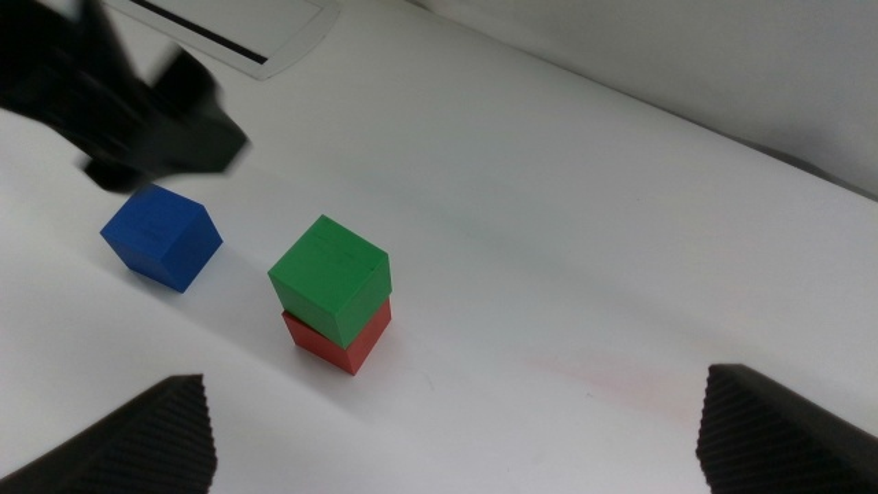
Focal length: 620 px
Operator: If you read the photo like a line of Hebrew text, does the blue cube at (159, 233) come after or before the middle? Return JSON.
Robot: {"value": "after"}
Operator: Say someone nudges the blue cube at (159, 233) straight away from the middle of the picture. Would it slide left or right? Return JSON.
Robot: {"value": "left"}
